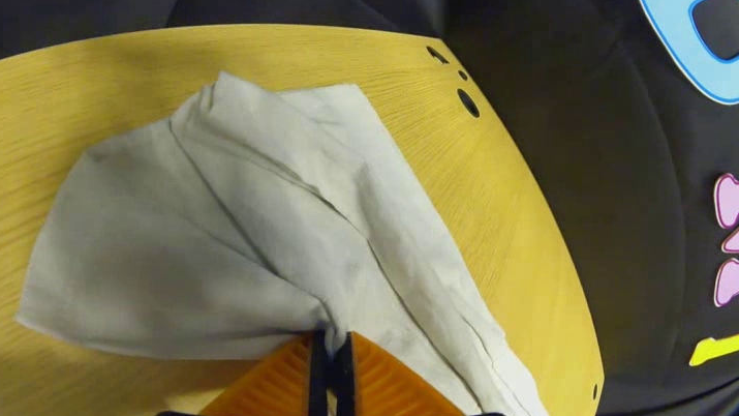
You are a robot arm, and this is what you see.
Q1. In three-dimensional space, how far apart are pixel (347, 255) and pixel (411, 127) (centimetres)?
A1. Around 18.3 centimetres.

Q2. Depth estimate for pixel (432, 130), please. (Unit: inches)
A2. 13.2 inches or so.

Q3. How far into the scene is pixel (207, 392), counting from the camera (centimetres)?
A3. Looks like 10.1 centimetres.

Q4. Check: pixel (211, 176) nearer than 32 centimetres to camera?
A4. Yes

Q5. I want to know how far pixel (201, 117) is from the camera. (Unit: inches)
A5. It's about 5.1 inches away.

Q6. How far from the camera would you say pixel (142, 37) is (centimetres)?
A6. Estimated at 12.5 centimetres.

